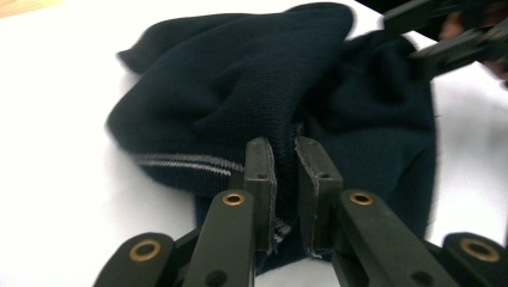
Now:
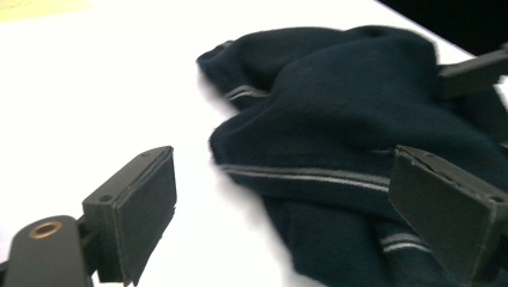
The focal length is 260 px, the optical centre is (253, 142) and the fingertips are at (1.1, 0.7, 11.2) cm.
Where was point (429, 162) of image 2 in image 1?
[305, 147]
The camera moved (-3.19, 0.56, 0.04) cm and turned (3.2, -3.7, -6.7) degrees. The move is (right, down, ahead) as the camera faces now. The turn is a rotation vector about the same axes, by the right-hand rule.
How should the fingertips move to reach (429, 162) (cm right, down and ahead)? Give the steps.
In image 1: (305, 147)
Lens distortion: small
Without the rotation = (305, 147) rotated by (-3.2, 3.7, 6.7) degrees = (321, 169)
Parallax in x = 321 - 429 = -108 px
Pixels from centre = 321 - 253 = 68 px
Depth = (focal length * move right - pixels from centre * move ahead) / parallax = (260 * (-3.19) - 68 * 0.04) / (-108) = (-829.4 - 2.72) / (-108) = -832.12 / (-108) = 7.7 cm
Right of the camera = (x - centre x) * depth / focal length = (429 - 253) * 7.7 / 260 = 5.2 cm
Down from the camera = (y - centre y) * depth / focal length = (162 - 142) * 7.7 / 260 = 0.6 cm
From the fingertips = (right, down, depth) - fingertips = (5.2, 0.6, 7.7) - (1.1, 0.7, 11.2) = (4.1, -0.1, -3.5) cm
Would the fingertips close on that exact spot? maybe
